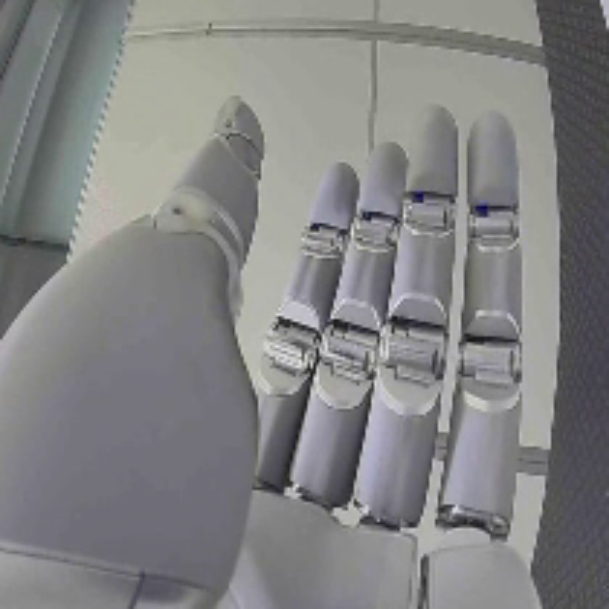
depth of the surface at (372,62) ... 975 mm
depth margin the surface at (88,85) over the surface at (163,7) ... 412 mm
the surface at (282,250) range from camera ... 941 mm
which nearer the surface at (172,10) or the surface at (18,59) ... The surface at (172,10)
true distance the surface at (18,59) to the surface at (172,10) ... 955 mm
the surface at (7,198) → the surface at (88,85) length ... 609 mm
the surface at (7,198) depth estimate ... 1489 mm
